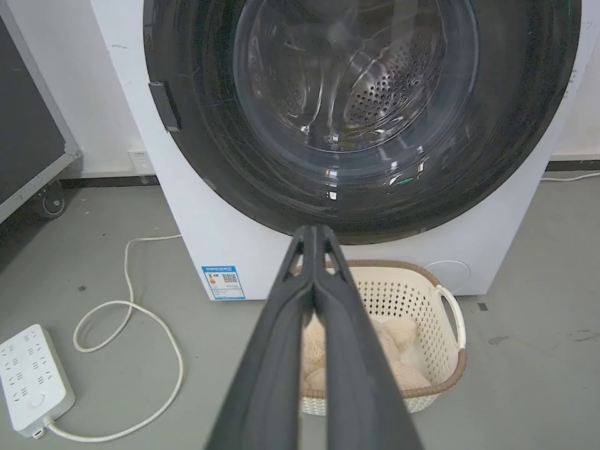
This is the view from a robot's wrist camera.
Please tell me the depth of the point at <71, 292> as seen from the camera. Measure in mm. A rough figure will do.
807mm
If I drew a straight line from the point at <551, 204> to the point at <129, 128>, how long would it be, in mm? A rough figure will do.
1364mm
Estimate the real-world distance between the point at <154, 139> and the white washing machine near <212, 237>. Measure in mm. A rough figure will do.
195mm
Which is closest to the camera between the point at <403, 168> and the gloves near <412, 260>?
Not found
